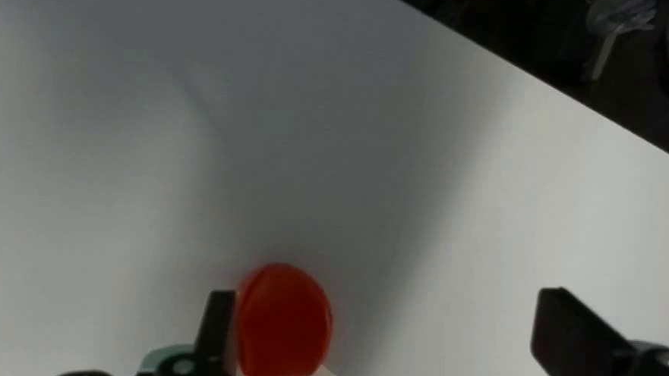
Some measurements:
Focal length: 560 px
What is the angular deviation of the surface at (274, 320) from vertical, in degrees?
77 deg

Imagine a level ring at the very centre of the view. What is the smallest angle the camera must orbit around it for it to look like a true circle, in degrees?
13 deg

